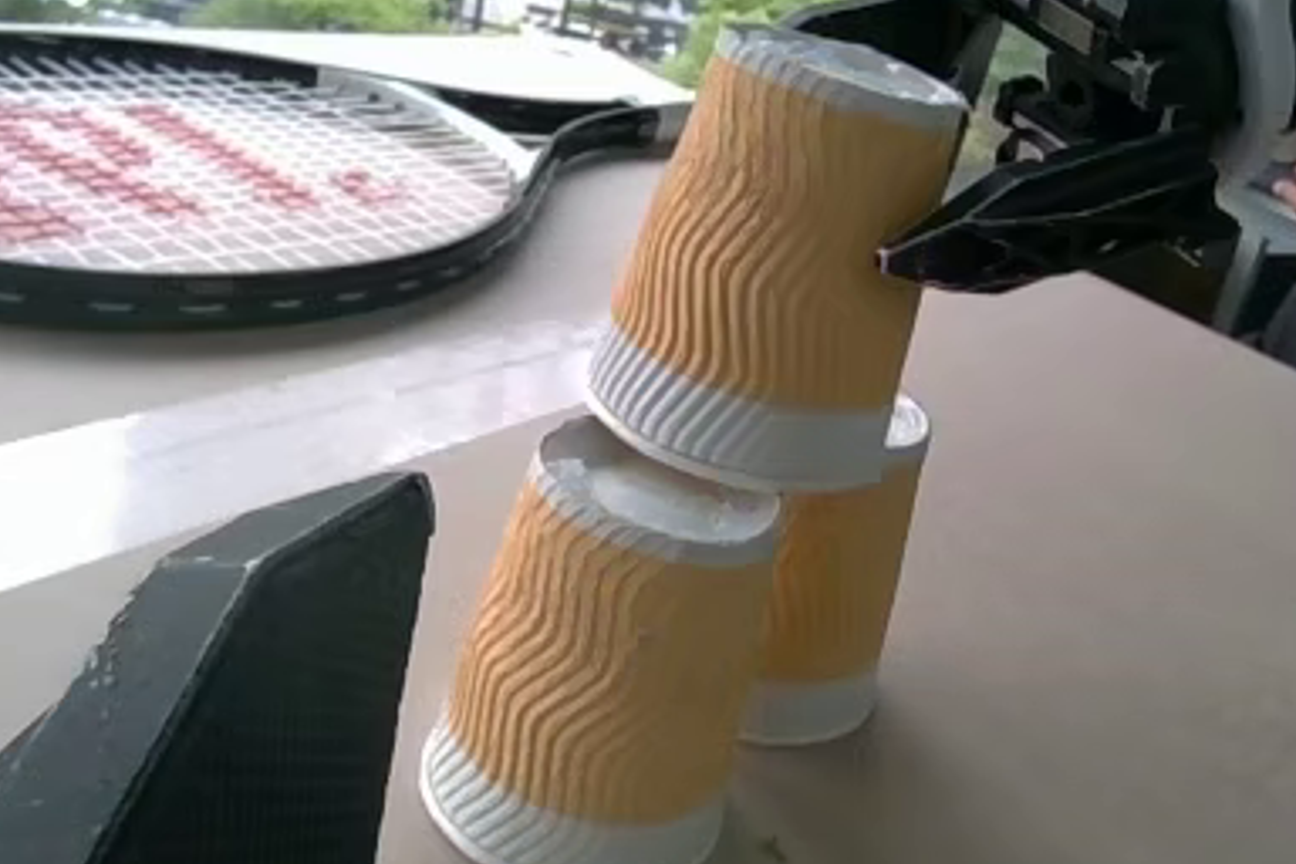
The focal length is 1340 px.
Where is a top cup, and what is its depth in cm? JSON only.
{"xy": [754, 345], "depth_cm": 26.6}
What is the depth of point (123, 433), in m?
0.377
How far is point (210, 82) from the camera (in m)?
0.621
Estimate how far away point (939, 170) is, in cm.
26.8
